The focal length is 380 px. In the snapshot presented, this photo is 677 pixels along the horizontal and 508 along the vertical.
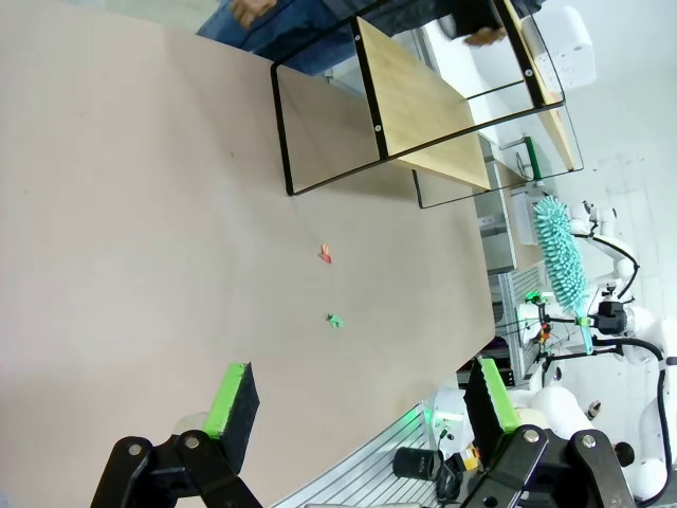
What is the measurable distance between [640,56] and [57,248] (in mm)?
3946

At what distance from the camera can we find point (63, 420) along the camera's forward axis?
0.25m

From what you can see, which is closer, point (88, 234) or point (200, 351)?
point (88, 234)

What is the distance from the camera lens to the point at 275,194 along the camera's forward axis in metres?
0.49

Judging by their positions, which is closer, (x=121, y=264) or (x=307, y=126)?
(x=121, y=264)

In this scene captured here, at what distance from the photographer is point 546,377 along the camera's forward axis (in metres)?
2.19

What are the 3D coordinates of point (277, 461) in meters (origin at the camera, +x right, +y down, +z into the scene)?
(-0.074, 0.245, 0.415)

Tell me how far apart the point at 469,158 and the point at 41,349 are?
0.68 meters

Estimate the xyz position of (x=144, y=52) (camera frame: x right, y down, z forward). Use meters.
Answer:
(-0.223, -0.238, 0.355)

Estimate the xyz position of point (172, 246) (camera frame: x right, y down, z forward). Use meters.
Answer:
(-0.168, -0.014, 0.365)

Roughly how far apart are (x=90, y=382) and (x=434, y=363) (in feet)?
2.12

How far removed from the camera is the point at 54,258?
0.877ft

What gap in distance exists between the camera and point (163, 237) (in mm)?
358

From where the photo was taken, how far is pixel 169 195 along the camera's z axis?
370 mm

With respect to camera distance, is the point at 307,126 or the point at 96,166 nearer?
the point at 96,166

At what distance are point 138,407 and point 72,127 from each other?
27.2 centimetres

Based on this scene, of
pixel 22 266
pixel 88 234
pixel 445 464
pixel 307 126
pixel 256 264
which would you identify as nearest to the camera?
pixel 22 266

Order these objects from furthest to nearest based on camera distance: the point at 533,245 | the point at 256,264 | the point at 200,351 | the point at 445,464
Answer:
the point at 533,245 > the point at 445,464 > the point at 256,264 > the point at 200,351

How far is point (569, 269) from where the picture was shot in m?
0.77

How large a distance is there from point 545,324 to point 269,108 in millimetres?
2150

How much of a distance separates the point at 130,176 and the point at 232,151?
14.1 cm

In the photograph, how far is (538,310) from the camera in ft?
6.24

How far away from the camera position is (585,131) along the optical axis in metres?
2.97
